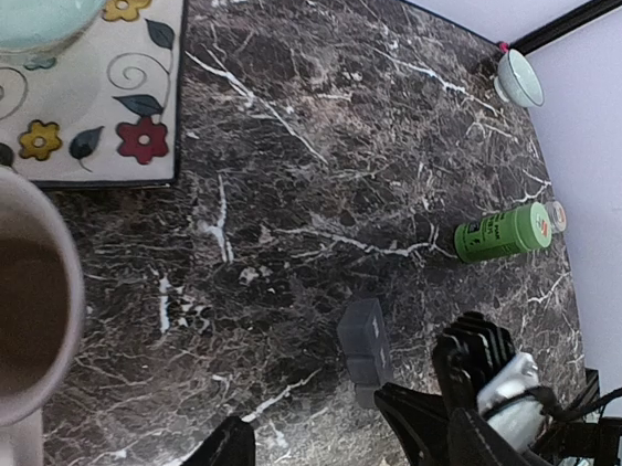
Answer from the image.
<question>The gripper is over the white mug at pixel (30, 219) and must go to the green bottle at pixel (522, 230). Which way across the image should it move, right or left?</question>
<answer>right</answer>
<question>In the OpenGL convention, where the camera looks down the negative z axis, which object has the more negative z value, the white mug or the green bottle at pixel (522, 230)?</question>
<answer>the green bottle</answer>
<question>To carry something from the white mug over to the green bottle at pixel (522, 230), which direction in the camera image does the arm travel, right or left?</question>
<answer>right</answer>
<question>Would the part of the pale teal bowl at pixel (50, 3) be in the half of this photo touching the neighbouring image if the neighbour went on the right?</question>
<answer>no</answer>
